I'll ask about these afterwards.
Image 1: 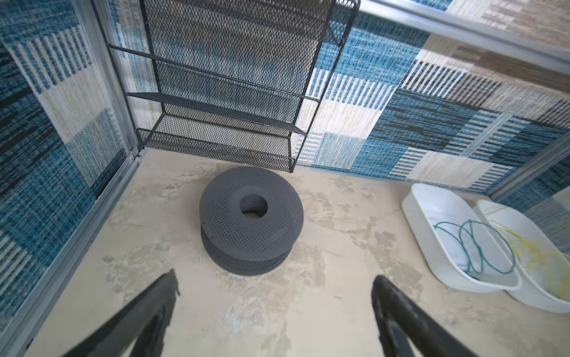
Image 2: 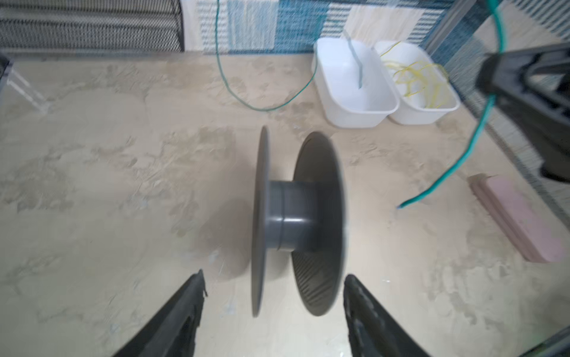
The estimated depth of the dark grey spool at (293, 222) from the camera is 0.20 m.
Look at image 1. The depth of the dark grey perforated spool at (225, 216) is 0.36 m.
